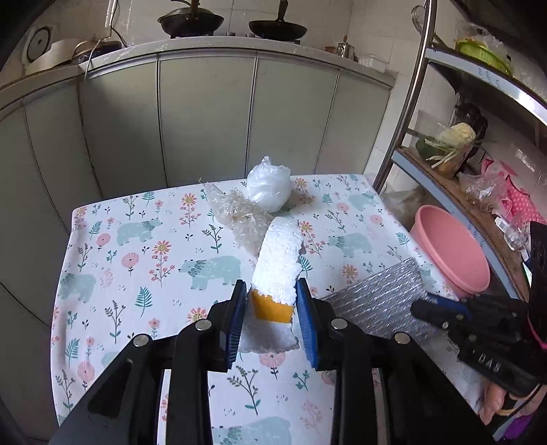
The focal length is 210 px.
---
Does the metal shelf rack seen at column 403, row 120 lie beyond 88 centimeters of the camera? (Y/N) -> N
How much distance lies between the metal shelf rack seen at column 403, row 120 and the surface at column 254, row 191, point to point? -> 59.1 centimeters
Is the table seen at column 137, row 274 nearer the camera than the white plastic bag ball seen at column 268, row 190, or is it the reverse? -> the table
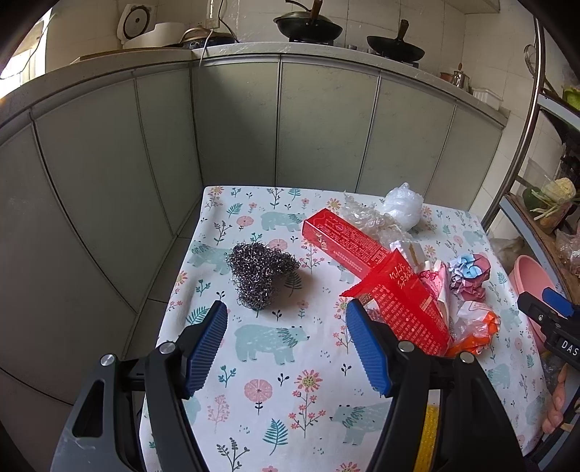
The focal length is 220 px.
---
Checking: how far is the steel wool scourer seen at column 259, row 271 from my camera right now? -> 19.4 centimeters
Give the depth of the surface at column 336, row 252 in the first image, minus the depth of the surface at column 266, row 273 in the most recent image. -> 6.3 centimeters
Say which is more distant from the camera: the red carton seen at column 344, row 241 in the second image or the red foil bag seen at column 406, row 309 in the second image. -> the red carton
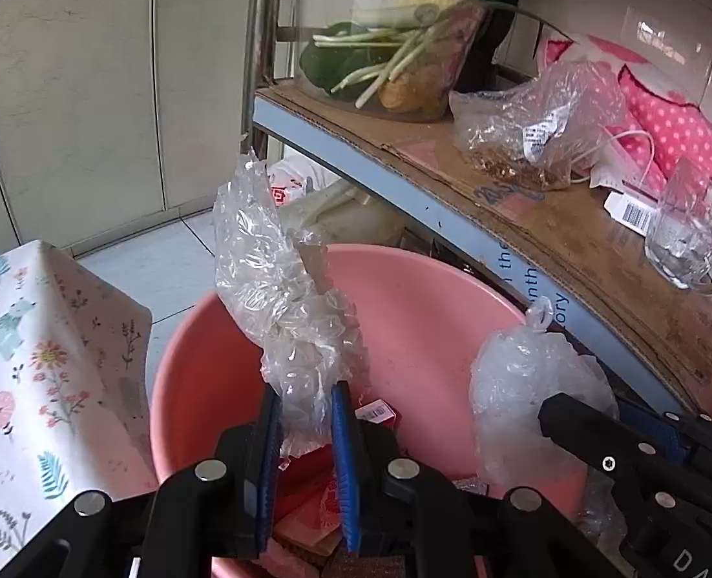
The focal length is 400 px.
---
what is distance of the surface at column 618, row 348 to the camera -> 23.6 centimeters
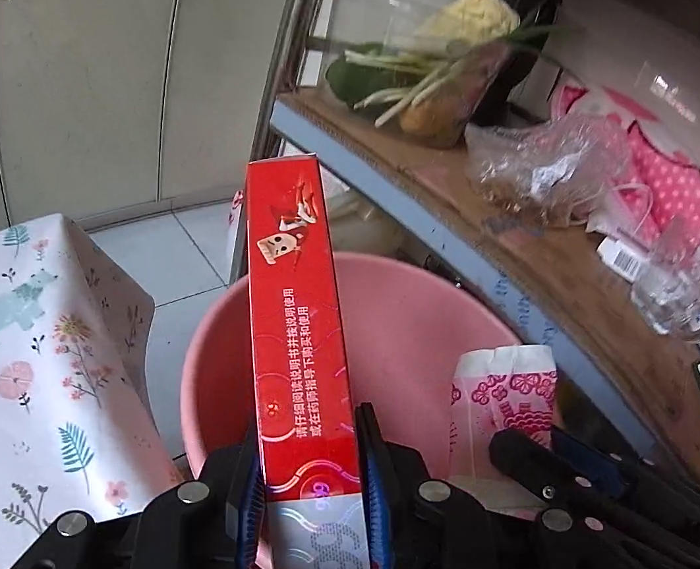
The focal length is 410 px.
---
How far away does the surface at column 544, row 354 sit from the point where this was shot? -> 17.6 centimeters
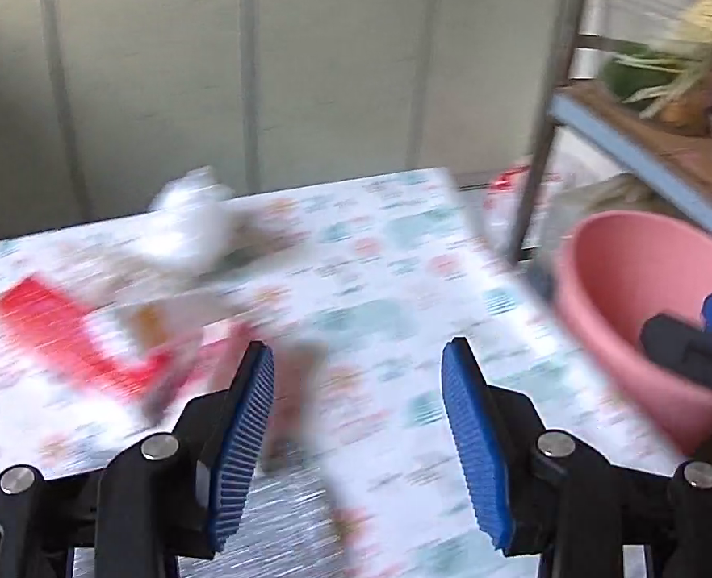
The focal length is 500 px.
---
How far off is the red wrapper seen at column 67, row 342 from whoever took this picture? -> 25.6 centimeters
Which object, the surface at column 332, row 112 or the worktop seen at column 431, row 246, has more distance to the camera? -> the surface at column 332, row 112
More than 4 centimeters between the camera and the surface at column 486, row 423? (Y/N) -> Y
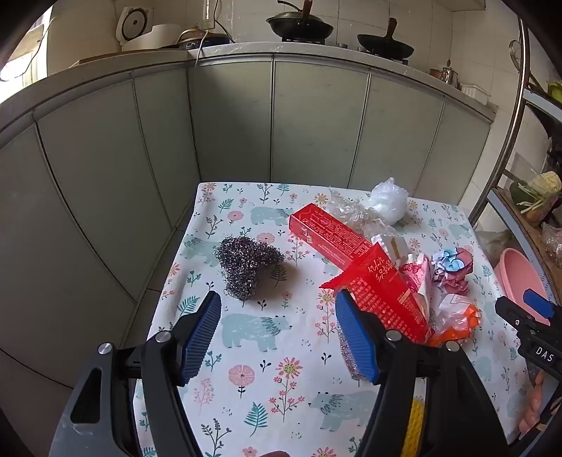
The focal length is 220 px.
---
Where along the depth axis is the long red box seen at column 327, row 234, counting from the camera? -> 25.1 centimeters
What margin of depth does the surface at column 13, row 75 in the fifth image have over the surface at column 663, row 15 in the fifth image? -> 29.2 centimeters
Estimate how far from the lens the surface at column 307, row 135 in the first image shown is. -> 96.9 centimeters
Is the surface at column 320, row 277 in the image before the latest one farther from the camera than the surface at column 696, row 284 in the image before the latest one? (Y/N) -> N
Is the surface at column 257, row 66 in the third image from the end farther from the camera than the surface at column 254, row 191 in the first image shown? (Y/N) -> Y
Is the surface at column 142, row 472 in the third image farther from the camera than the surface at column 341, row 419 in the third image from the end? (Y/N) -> Y
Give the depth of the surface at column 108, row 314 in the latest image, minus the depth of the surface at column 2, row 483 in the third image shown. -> 34.8 centimeters
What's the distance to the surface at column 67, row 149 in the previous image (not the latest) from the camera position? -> 89.2 centimeters
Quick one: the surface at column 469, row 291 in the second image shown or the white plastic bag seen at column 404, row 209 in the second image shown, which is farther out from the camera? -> the white plastic bag seen at column 404, row 209 in the second image shown
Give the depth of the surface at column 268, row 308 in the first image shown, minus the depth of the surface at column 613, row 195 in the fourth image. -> -28.1 centimeters
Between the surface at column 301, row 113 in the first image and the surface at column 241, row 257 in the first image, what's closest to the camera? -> the surface at column 241, row 257 in the first image
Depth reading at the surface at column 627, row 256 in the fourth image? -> 34.5 centimeters
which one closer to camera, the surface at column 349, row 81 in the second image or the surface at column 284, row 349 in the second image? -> the surface at column 284, row 349 in the second image
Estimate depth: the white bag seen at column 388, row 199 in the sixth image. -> 27.6 centimeters
